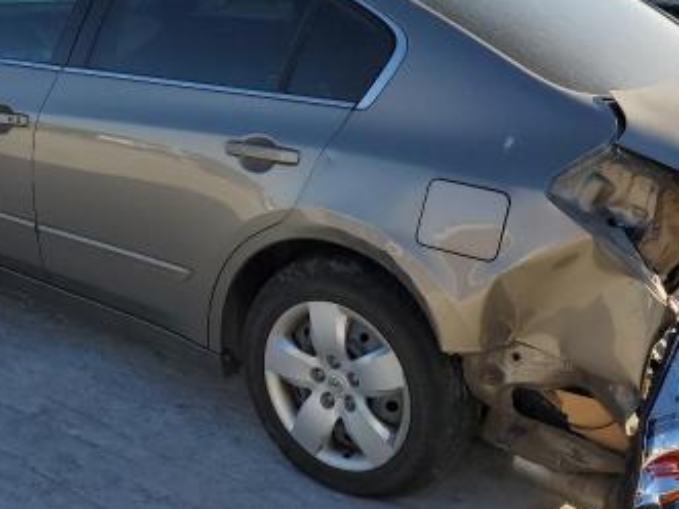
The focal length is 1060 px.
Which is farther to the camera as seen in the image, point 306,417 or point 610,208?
point 306,417

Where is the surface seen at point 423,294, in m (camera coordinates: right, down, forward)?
(0.22, 0.11, 2.89)

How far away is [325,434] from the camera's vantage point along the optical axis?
10.7 feet

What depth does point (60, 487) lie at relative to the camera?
322 cm

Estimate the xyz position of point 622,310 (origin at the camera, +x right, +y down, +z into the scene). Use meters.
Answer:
(0.70, 0.14, 2.72)

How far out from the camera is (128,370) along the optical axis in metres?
3.99

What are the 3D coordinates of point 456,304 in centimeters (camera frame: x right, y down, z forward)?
(31, 13, 285)

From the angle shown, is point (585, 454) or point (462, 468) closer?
point (585, 454)

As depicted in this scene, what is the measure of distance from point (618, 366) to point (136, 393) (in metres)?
1.80

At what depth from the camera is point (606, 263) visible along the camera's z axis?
270 centimetres

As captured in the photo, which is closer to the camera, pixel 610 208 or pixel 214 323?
pixel 610 208

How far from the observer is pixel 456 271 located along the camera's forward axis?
9.29 feet

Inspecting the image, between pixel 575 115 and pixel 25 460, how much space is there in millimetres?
1978

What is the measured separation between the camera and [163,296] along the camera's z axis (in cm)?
354

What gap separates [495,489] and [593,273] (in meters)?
0.99

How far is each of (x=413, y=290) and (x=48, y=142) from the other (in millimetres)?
1519

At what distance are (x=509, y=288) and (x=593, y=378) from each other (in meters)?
0.32

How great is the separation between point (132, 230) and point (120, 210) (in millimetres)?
84

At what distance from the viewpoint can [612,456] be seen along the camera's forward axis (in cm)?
284

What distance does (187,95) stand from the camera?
3.39 meters

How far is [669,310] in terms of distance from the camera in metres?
2.77
